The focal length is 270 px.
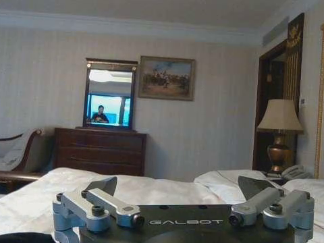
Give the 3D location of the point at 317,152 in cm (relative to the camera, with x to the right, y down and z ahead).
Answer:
(135.2, 26.7, 229.0)

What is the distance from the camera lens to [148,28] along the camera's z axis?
385.2cm

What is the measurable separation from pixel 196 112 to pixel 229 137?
1.998 feet

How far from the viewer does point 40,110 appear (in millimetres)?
3789

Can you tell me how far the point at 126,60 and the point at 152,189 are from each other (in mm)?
2612

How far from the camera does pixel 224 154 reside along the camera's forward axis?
3.84 meters

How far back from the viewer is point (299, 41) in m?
2.72

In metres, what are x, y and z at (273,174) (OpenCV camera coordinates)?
(1.023, 0.486, 2.423)

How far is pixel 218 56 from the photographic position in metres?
3.87

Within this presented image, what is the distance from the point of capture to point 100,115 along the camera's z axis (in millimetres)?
3781

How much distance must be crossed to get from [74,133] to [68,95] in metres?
0.76

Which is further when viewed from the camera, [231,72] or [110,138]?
[231,72]

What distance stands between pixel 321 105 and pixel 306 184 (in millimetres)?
895

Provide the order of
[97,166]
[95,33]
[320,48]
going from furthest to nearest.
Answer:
[95,33]
[97,166]
[320,48]

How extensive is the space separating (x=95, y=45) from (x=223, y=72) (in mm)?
1888

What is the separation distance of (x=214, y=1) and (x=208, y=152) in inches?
78.76

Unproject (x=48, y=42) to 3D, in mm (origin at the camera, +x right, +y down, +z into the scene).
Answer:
(-1627, -1141, 3812)

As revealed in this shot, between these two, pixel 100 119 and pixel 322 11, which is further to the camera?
pixel 100 119

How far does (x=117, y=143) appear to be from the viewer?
3.32m

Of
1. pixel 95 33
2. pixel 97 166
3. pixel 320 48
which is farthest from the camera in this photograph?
pixel 95 33

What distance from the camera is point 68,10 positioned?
3.64 metres

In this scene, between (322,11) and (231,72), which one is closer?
(322,11)

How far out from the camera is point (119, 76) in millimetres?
3791
